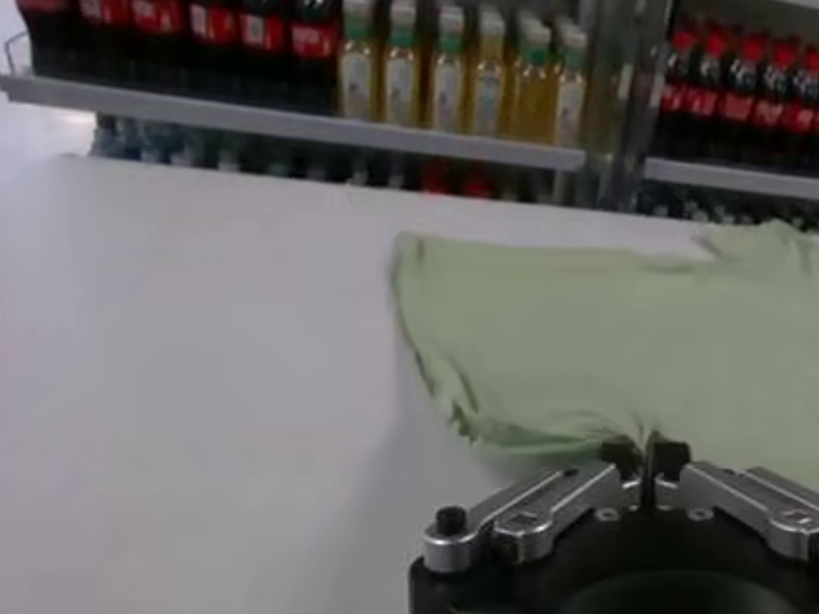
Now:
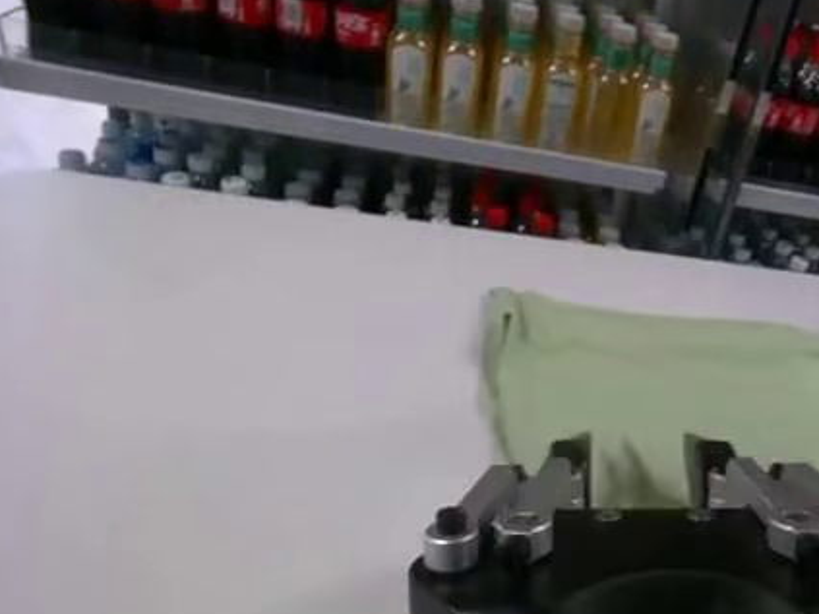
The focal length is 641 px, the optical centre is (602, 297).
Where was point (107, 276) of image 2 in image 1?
[131, 223]
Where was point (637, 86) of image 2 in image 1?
[556, 79]
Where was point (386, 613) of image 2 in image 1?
[317, 387]
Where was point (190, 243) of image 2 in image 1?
[186, 203]
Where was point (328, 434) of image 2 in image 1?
[284, 308]
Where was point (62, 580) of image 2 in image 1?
[133, 367]
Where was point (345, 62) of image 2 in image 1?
[302, 70]
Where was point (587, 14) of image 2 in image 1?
[510, 20]
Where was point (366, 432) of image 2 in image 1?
[310, 308]
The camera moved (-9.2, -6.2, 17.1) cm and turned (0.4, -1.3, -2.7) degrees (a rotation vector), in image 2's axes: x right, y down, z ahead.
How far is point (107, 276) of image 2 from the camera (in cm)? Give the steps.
Match in image 1: (131, 223)
Lens distortion: small
Without the rotation = (131, 223) rotated by (-0.4, 1.3, 2.7) degrees = (157, 207)
Shift in y = 207 - 276 = -69 px
Pixels from centre = 207 - 297 = -90 px
Depth = (focal length * move down - pixels from centre * move ahead) / shift = (641 * (-6.2) - (-90) * 17.1) / (-69) = (-3974.2 - (-1539)) / (-69) = -2435.2 / (-69) = 35.3 cm
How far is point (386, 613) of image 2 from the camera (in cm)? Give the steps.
Match in image 1: (317, 387)
Lens distortion: small
Without the rotation = (317, 387) rotated by (-0.4, 1.3, 2.7) degrees = (330, 378)
Shift in y = 378 - 613 = -235 px
Pixels from centre = 378 - 297 = 81 px
Depth = (focal length * move down - pixels from centre * move ahead) / shift = (641 * (-6.2) - 81 * 17.1) / (-235) = (-3974.2 - 1385.1) / (-235) = -5359.3 / (-235) = 22.8 cm
